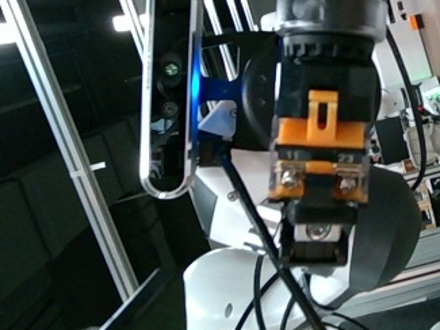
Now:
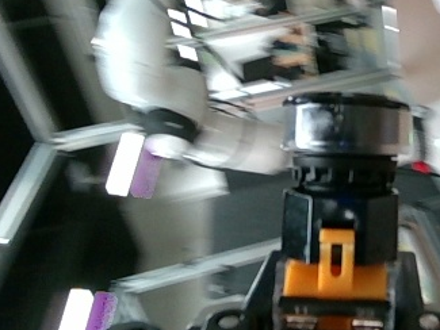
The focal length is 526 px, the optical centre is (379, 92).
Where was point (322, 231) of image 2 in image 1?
moved
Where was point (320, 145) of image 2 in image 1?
moved
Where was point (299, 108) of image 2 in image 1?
moved
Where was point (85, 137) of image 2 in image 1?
out of view
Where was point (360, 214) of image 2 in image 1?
moved
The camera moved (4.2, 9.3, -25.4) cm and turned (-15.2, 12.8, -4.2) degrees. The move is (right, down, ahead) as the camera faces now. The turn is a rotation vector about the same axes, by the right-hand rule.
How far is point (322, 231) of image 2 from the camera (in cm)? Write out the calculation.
In image 1: it moved, so can't triangulate
Depth ≈ 12.5 cm
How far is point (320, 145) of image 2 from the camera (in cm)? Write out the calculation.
In image 1: it moved, so can't triangulate
Depth ≈ 13.0 cm
